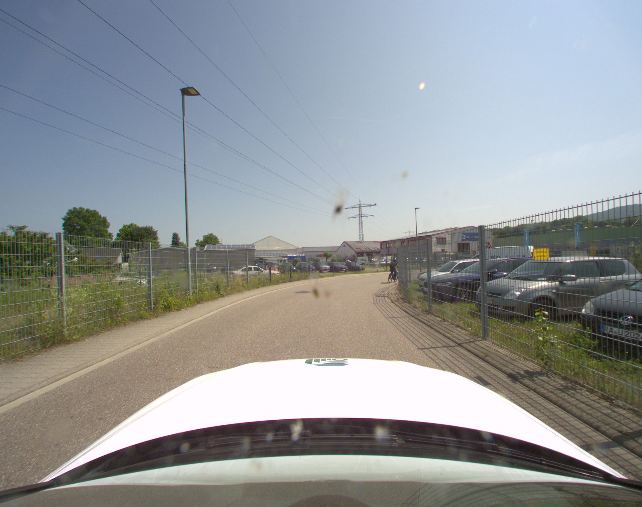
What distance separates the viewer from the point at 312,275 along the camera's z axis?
21.4m

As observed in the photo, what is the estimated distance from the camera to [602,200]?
266 cm

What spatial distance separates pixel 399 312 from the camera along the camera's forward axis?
25.6ft

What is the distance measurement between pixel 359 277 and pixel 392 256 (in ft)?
167

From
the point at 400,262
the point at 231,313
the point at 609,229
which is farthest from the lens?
the point at 609,229

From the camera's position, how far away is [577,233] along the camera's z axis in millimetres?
55395

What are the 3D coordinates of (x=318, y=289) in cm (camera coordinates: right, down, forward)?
(-15, 194, 1393)

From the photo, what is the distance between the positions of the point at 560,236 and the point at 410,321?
94.9 metres

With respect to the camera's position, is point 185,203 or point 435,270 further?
point 185,203

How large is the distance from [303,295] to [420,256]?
224 inches

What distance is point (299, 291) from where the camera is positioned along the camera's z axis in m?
13.3

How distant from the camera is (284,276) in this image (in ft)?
61.5

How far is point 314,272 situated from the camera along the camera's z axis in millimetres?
21978

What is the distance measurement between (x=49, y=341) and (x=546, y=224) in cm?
823

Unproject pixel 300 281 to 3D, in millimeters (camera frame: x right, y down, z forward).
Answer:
(-1445, 1995, 18852)

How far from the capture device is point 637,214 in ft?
7.81

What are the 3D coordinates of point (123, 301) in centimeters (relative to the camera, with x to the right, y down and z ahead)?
(-470, 114, 623)

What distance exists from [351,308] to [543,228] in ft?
19.0

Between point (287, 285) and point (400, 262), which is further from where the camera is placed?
point (287, 285)

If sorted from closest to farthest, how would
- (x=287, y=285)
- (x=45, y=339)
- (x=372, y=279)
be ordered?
1. (x=45, y=339)
2. (x=287, y=285)
3. (x=372, y=279)

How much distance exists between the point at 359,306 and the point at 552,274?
5.90 metres

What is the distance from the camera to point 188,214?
965 cm

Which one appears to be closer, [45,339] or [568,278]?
[568,278]
